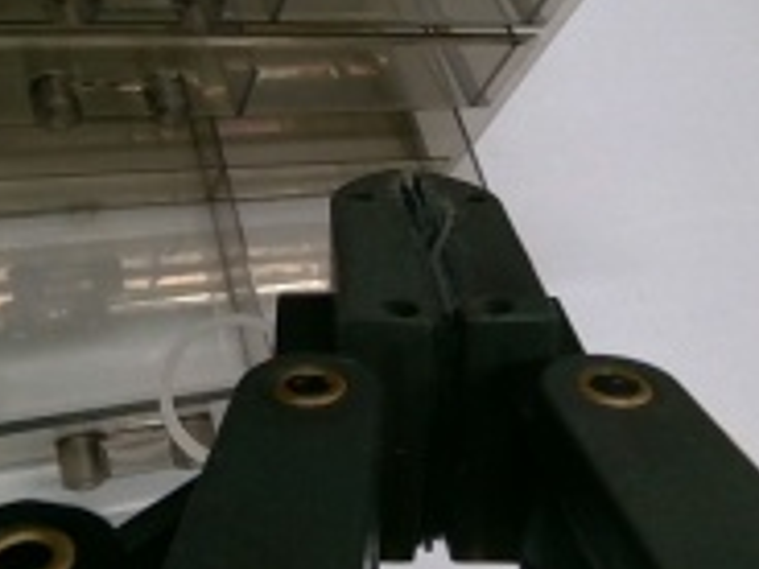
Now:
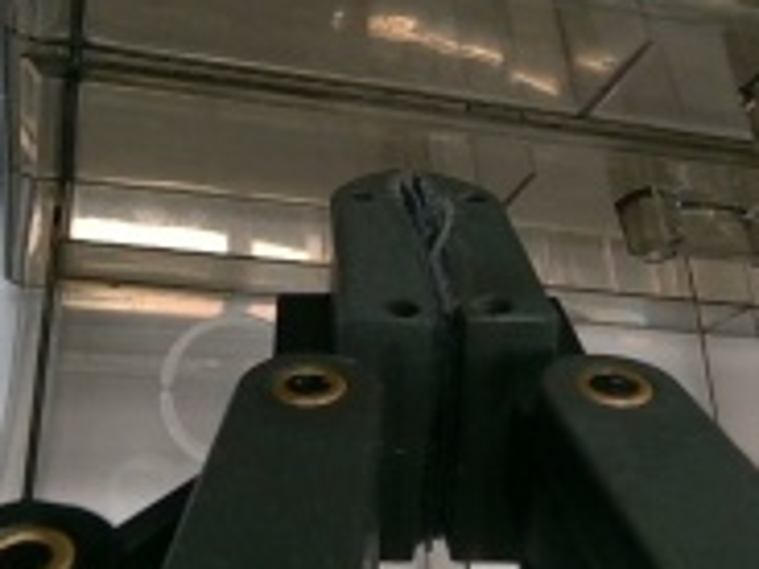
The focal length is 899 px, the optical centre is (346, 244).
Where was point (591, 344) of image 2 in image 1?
[115, 225]
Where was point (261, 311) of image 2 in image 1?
out of view
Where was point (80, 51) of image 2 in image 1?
out of view
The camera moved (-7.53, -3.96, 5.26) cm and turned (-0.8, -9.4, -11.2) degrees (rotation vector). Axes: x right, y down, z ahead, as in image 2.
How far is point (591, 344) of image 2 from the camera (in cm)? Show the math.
Same point in image 1: (115, 225)
Lens distortion: small
Corrected for the turn = (115, 225) rotated by (0.8, 9.4, 11.2) degrees = (275, 184)
Parallax in x = 275 - 591 = -316 px
Pixels from centre = 275 - 346 = -71 px
Depth = (focal length * move right - pixels from centre * move ahead) / parallax = (899 * (-7.53) - (-71) * 5.26) / (-316) = (-6769.47 - (-373.46)) / (-316) = -6396.01 / (-316) = 20.2 cm
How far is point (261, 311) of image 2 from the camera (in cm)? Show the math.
Same point in image 1: out of view, so can't triangulate
Depth by eye: about 18.2 cm
